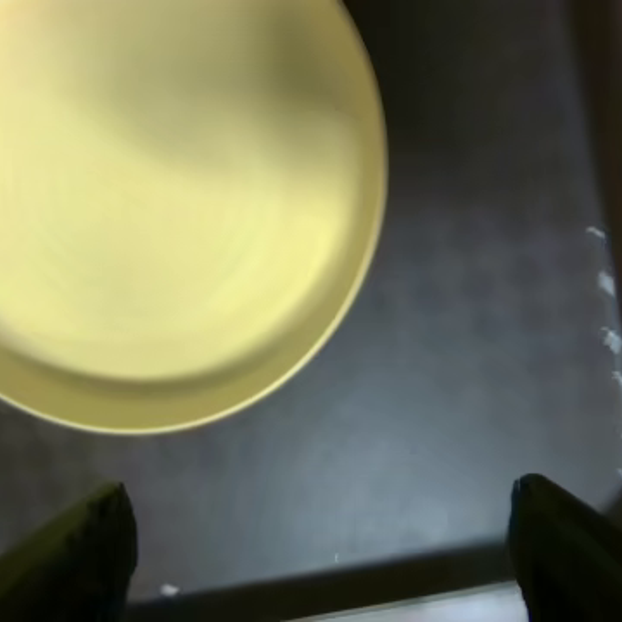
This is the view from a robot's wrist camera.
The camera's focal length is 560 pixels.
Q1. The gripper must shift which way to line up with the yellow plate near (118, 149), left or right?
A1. left

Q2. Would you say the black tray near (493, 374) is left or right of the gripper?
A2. right

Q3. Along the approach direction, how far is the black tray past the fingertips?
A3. 11.0 centimetres

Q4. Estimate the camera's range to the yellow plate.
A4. 20.7 centimetres

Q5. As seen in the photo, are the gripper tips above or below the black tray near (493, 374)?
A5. below

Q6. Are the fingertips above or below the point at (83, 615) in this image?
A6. above

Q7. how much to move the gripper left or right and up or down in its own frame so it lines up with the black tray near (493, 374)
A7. right 7.0 centimetres, down 4.2 centimetres

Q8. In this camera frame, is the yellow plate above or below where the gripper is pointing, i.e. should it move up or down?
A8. up

